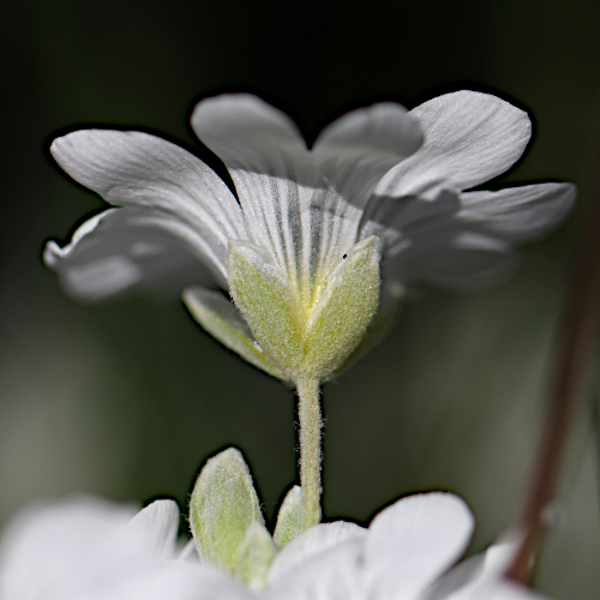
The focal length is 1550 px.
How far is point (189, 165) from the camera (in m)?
0.06
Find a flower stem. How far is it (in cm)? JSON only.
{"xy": [310, 449], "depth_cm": 5.7}
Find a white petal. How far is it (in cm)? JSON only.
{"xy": [303, 177], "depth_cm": 5.9}
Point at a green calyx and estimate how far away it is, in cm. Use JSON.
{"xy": [303, 318], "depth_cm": 5.9}
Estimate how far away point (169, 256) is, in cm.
6.9
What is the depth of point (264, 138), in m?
0.06
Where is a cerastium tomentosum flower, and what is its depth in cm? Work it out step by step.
Position in the image: (304, 225)
Opposite edges: (45, 253), (574, 196)
Size in the image = sqrt((574 - 45)^2 + (253 - 196)^2) = 532 px
Real size: about 2.1 cm
Distance = focal length * real size / size in the image = 1550 * 2.1 / 532 = 6.1 cm
